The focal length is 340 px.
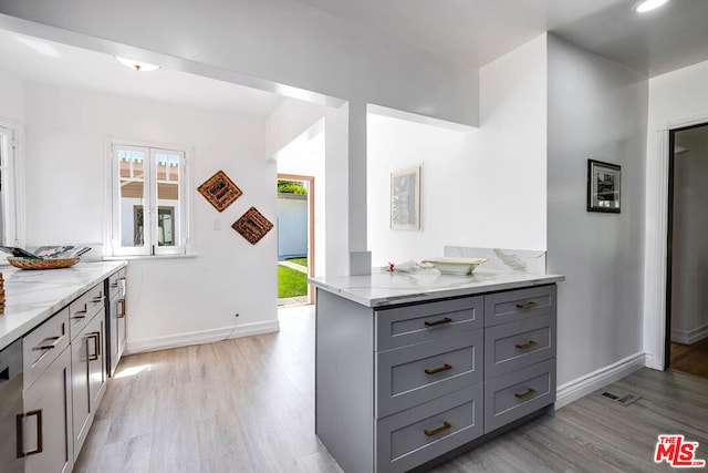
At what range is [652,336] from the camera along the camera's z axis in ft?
9.62

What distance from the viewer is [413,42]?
228cm

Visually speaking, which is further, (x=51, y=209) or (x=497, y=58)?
(x=51, y=209)

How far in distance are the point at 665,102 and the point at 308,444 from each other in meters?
3.84

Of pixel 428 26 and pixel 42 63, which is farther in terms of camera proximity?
pixel 42 63

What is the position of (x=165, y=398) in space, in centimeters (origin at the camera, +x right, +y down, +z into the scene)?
(-136, 117, 242)

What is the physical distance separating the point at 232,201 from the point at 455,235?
8.04 feet

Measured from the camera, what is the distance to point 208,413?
2.22m

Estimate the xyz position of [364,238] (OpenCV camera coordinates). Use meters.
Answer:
(0.07, 0.01, 2.17)

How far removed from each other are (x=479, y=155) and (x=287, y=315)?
134 inches

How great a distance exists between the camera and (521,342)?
199 centimetres

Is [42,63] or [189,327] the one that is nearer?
[42,63]

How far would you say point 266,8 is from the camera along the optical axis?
180 centimetres

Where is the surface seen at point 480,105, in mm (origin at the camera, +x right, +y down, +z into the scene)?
(1000, -1031, 2646)

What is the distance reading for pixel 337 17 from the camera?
2016mm

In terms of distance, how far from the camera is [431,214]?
3227 millimetres

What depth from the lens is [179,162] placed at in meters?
3.55

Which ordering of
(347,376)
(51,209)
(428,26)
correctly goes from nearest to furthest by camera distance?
(347,376) → (428,26) → (51,209)

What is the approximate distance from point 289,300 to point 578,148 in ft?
15.5

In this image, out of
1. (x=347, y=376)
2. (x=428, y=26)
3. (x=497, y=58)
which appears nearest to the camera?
(x=347, y=376)

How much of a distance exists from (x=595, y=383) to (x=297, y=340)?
8.91 ft

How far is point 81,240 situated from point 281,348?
213 centimetres

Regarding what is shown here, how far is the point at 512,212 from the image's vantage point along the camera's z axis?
2.39 meters
